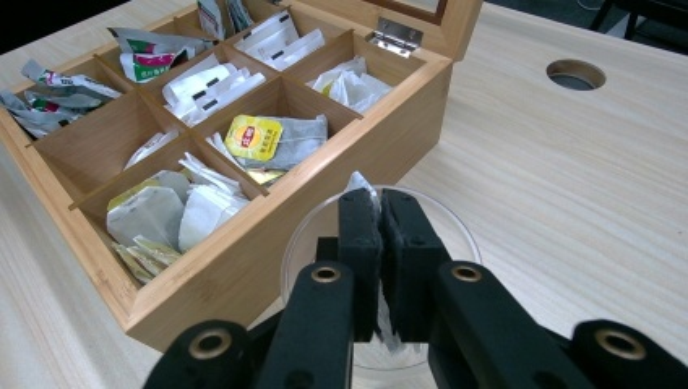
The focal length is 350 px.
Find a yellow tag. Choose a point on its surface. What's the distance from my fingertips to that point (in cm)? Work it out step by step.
Where the fingertips would meet: pixel (371, 214), depth ≈ 11.2 cm
Yellow tag: pixel (253, 133), depth ≈ 21.4 cm
Ahead = object depth − fingertip depth = 21.4 − 11.2 = 10.2 cm
Right of the fingertips ≈ -6.3 cm
Down from the fingertips ≈ -4.3 cm
Total distance = √(ahead² + right² + down²) = √(10.2² + (-6.3)² + (-4.3)²) = 12.7 cm
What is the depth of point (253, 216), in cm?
16.3
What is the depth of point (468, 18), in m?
0.21
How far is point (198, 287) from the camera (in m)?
0.15
